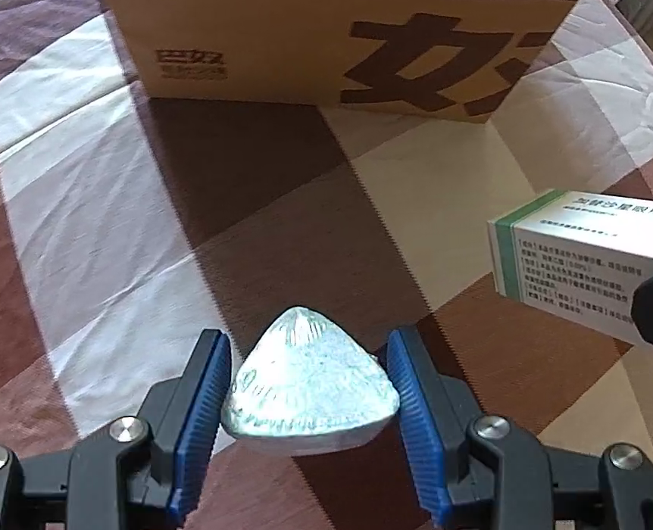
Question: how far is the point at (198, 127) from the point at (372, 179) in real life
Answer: About 11.1 centimeters.

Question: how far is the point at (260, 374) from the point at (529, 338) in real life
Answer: About 20.4 centimeters.

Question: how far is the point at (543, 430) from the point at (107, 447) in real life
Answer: About 25.5 centimeters.

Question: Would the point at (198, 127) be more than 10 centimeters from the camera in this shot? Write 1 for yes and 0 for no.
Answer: 1

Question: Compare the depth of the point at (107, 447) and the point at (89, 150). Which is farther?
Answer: The point at (89, 150).

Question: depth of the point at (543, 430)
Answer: About 25.0 centimeters.

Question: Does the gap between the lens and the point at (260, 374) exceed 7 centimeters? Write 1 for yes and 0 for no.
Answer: 1

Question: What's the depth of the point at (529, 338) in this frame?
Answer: About 26.1 centimeters.

